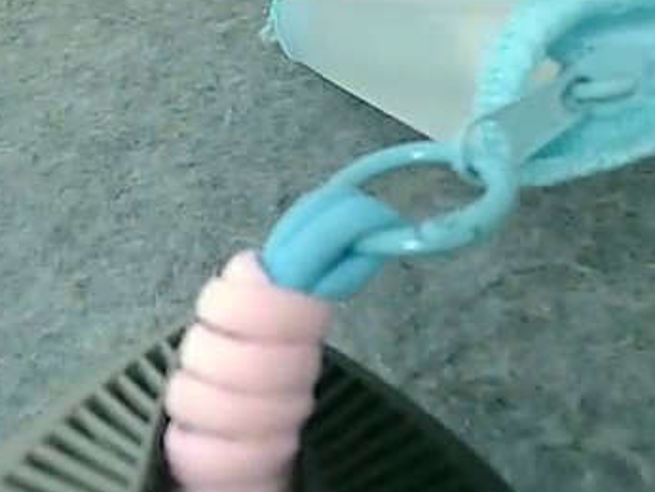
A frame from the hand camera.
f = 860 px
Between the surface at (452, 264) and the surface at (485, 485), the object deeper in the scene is the surface at (452, 264).
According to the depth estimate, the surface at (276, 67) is 12.4 in from the camera.
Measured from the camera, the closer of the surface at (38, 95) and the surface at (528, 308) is the surface at (528, 308).
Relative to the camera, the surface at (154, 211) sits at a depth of 11.1 in.
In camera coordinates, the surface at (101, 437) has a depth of 3.9 in.
